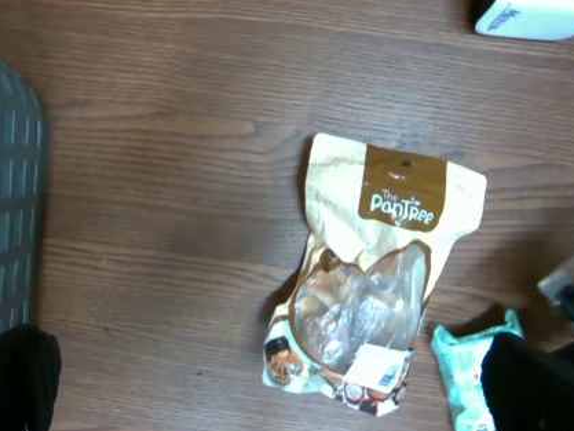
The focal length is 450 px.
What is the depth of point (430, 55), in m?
0.393
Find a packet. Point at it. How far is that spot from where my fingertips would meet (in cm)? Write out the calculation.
Where the fingertips would meet: at (259, 352), depth ≈ 9.5 cm
Packet: at (392, 200), depth ≈ 34.9 cm
Forward = object depth − fingertip depth = 34.9 − 9.5 = 25.4 cm
Right of the fingertips ≈ 10.1 cm
Down from the fingertips ≈ -2.9 cm
Distance = √(forward² + right² + down²) = √(25.4² + 10.1² + (-2.9)²) = 27.5 cm
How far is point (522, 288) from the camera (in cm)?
39.9
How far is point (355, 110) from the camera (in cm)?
39.4
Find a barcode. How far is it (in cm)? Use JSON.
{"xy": [387, 379], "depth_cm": 37.2}
